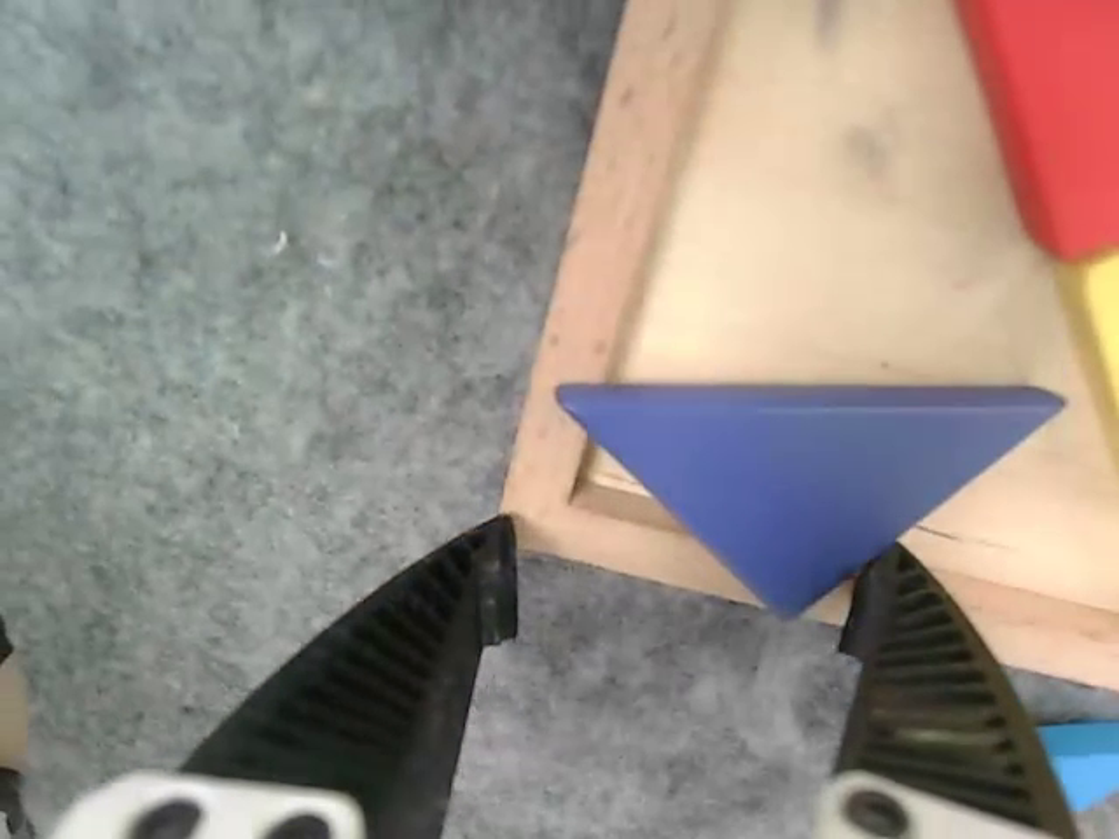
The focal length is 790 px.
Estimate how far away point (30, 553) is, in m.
0.134
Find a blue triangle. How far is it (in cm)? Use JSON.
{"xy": [798, 481], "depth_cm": 11.1}
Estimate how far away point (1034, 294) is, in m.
0.105
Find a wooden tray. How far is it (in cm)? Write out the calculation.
Position in the image: (794, 219)
Edges: (568, 236), (1073, 354)
Apparent span = sqrt((1073 - 568)^2 + (354 - 236)^2) = 519 px
Physical span ≈ 7.2 cm
Depth = focal length * physical span / apparent span = 790 * 7.2 / 519 = 11.0 cm
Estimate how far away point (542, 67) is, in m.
0.096
